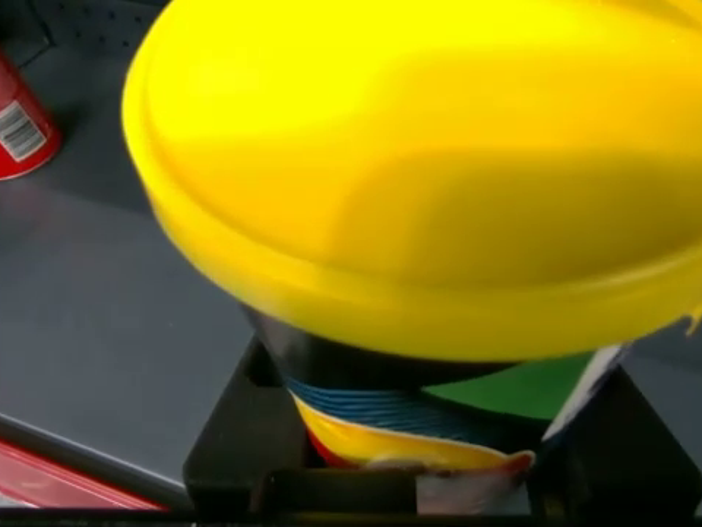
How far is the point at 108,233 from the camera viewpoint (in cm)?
31.2

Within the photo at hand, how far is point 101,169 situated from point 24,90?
0.063 meters

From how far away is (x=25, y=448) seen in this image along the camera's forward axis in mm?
245

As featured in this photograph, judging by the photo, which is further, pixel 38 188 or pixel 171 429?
pixel 38 188

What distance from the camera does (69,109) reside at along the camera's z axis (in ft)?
1.256

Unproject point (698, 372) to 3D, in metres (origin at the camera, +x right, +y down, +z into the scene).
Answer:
(0.182, 0.057, 0.242)

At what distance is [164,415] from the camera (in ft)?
0.802

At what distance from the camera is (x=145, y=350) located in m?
0.265

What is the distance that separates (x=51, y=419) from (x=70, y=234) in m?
0.119

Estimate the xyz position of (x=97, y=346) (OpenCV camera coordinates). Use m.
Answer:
(-0.135, 0.045, 0.267)

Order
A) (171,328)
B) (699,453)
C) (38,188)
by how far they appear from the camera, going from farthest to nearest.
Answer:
(38,188)
(171,328)
(699,453)

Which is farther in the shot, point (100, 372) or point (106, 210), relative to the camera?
point (106, 210)

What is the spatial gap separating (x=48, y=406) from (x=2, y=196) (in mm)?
162

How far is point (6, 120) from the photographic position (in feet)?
1.027

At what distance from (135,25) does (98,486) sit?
357 mm

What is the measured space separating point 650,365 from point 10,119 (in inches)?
15.82

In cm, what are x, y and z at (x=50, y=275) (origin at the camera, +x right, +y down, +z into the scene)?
(-17.6, 0.8, 29.4)

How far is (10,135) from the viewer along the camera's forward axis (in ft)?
1.045

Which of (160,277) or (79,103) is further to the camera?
(79,103)

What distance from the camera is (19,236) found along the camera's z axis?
312 mm

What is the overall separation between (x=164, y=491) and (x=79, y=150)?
0.822ft

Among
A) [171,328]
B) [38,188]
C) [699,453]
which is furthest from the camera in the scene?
[38,188]

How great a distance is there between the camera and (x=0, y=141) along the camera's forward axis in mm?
316
